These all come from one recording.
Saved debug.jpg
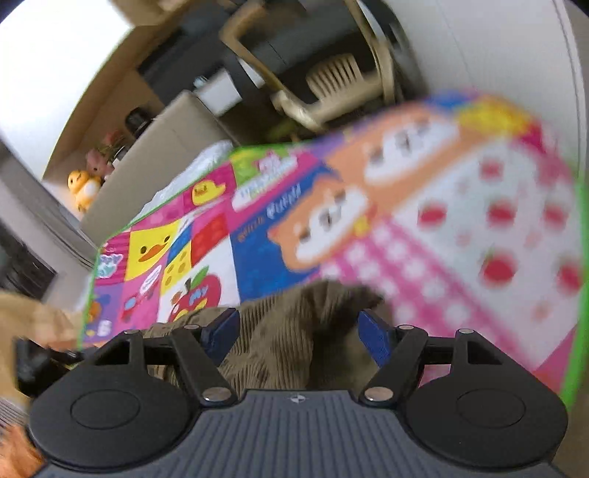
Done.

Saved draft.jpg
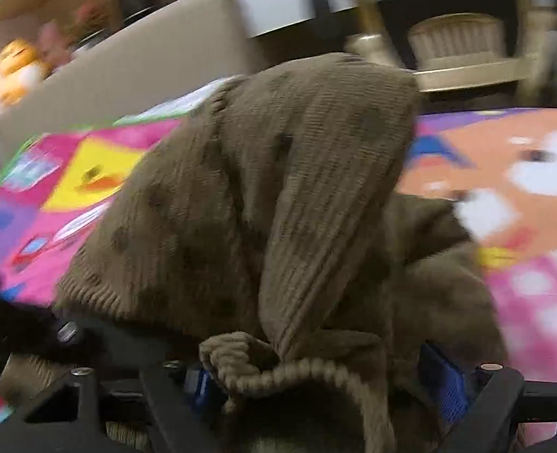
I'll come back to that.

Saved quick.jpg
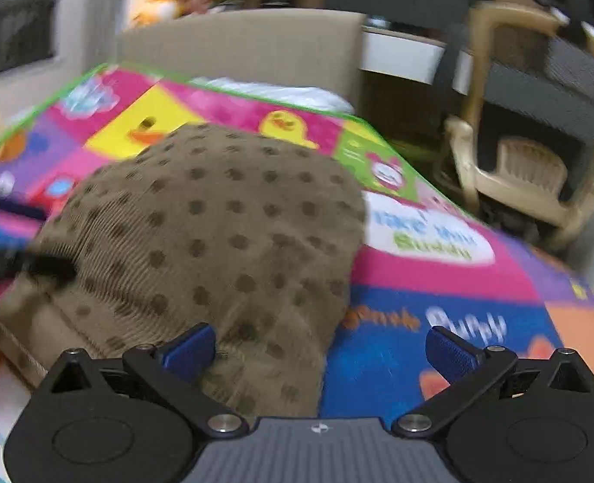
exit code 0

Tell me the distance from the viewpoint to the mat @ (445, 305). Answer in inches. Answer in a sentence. That's 7.9 inches.
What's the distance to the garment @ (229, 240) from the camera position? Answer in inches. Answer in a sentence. It's roughly 6.2 inches from the lens.
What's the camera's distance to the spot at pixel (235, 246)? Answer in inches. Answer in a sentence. It's 6.2 inches away.
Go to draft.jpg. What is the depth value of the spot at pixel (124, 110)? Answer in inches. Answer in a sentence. The spot at pixel (124, 110) sits about 56.5 inches away.
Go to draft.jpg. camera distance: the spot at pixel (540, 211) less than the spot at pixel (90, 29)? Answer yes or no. Yes
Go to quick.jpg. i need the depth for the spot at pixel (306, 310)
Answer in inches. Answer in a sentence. I'd estimate 6.3 inches.
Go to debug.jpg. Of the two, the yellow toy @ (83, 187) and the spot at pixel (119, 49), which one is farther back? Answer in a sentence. The yellow toy @ (83, 187) is deeper.
